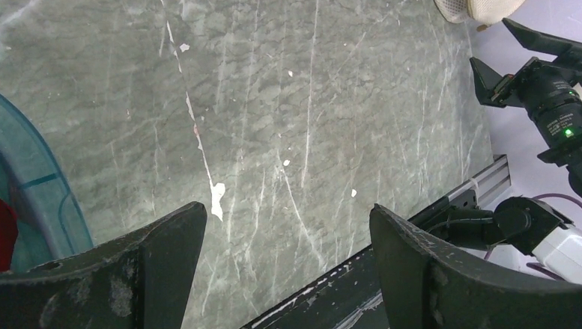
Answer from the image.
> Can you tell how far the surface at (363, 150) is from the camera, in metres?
In camera coordinates, the surface at (363, 150) has a depth of 0.408 metres.
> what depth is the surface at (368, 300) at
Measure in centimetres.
The camera is separated from the surface at (368, 300) by 39.9 centimetres.
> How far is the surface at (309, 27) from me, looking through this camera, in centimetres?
The surface at (309, 27) sits 36.1 centimetres from the camera.
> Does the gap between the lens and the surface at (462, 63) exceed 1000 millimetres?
No
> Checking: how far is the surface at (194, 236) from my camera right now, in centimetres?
From the viewpoint of this photo, the surface at (194, 236) is 13.5 centimetres away.
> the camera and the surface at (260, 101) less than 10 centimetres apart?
No
